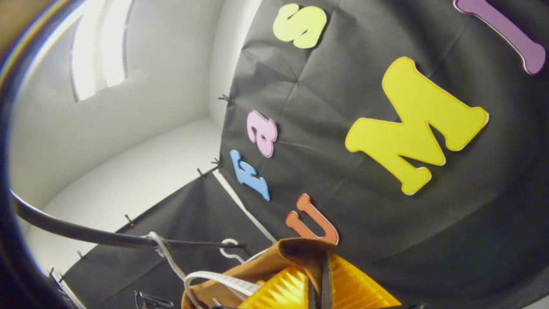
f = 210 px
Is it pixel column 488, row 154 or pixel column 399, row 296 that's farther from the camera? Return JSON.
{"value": "pixel column 399, row 296"}

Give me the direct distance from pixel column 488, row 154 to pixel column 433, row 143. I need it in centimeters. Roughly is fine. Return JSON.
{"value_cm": 16}

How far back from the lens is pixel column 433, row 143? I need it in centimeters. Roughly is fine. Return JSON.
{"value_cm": 41}

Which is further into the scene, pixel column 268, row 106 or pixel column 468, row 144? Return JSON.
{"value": "pixel column 268, row 106"}

